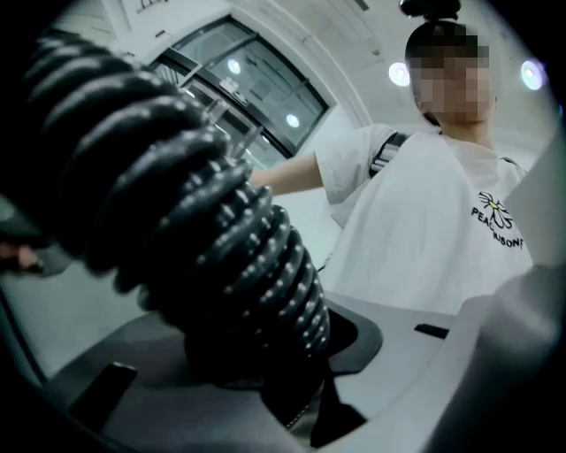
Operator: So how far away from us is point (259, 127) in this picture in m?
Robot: It's about 2.4 m away.
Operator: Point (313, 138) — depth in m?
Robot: It's about 2.8 m away.
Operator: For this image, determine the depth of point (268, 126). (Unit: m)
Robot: Its depth is about 2.4 m.
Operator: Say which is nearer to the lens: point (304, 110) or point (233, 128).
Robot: Pretty sure it's point (233, 128).
